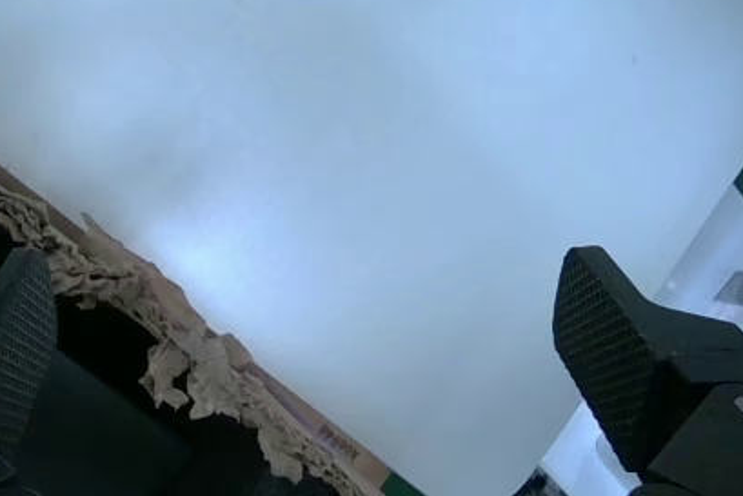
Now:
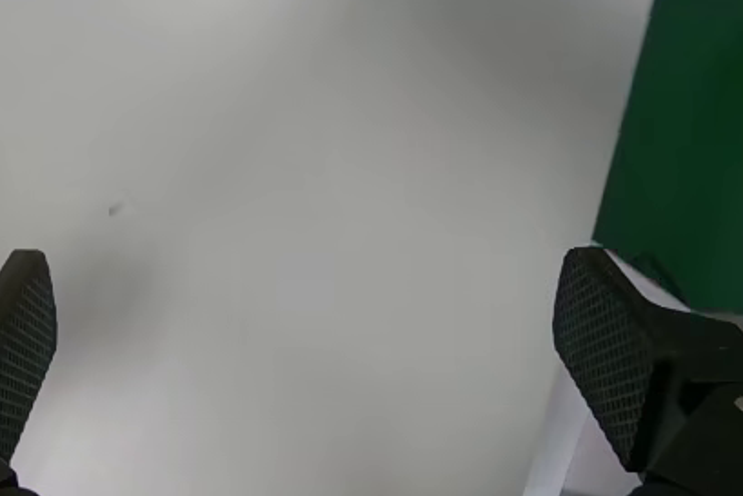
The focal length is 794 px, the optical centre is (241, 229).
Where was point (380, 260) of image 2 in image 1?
[581, 68]
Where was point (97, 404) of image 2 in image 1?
[299, 111]
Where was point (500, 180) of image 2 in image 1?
[719, 30]
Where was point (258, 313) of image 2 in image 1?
[458, 79]
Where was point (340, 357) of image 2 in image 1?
[516, 144]
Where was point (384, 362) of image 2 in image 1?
[553, 163]
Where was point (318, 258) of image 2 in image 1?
[527, 47]
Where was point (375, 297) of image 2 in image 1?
[565, 100]
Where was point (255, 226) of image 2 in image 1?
out of view
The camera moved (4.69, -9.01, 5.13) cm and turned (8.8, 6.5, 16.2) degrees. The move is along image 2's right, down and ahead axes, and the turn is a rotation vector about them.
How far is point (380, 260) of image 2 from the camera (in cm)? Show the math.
Match in image 1: (581, 68)
Lens distortion: small
With the camera's turn undone = (581, 68) rotated by (-8.8, -6.5, -16.2) degrees = (435, 124)
Shift in y = 124 - 260 = -136 px
Pixels from centre = 124 - 229 = -105 px
Depth = (focal length * move down - pixels from centre * move ahead) / shift = (794 * (-9.01) - (-105) * 5.13) / (-136) = (-7153.94 - (-538.65)) / (-136) = -6615.29 / (-136) = 48.6 cm
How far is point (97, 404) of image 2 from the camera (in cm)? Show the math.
Match in image 1: (299, 111)
Lens distortion: small
With the camera's turn undone = (299, 111) rotated by (-8.8, -6.5, -16.2) degrees = (192, 234)
Shift in y = 234 - 404 = -170 px
Pixels from centre = 234 - 229 = 5 px
Depth = (focal length * move down - pixels from centre * move ahead) / shift = (794 * (-9.01) - 5 * 5.13) / (-170) = (-7153.94 - 25.65) / (-170) = -7179.59 / (-170) = 42.2 cm
